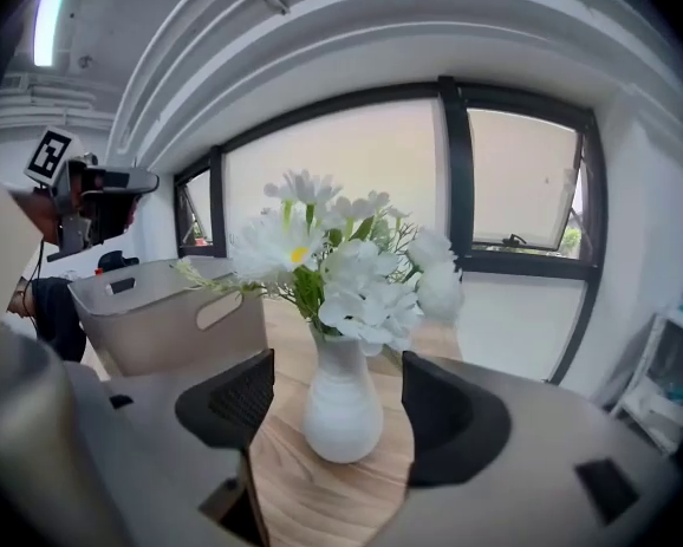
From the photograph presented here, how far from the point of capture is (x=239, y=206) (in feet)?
3.947

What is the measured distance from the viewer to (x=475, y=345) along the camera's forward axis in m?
0.819

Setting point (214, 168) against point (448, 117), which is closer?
point (448, 117)

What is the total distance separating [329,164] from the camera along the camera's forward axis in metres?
0.897

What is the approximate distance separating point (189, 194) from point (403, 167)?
2.194m

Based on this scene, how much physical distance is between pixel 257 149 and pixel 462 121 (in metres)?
1.259

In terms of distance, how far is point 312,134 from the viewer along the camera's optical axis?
880mm

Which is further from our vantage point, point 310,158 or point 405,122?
point 310,158

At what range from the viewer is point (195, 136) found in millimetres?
850

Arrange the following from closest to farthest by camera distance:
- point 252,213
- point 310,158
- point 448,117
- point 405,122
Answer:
point 448,117
point 405,122
point 310,158
point 252,213

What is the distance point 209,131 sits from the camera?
851 mm

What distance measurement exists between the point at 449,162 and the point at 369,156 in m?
0.396

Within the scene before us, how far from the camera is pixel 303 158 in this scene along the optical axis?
94.0cm

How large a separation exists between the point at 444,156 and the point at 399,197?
11.68 inches

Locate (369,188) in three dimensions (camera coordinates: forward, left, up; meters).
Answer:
(0.858, -0.144, 0.437)

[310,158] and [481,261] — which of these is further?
[310,158]

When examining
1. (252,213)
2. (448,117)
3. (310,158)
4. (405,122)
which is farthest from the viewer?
(252,213)

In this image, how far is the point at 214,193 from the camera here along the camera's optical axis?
1.179 meters

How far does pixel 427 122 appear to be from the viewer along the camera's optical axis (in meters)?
0.668

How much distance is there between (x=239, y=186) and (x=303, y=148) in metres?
0.608

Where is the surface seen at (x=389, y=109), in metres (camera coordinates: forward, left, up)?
(0.707, -0.253, 0.849)

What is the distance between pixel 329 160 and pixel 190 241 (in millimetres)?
1860

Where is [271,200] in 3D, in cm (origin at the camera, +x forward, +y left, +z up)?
(108.6, 46.8, 48.5)
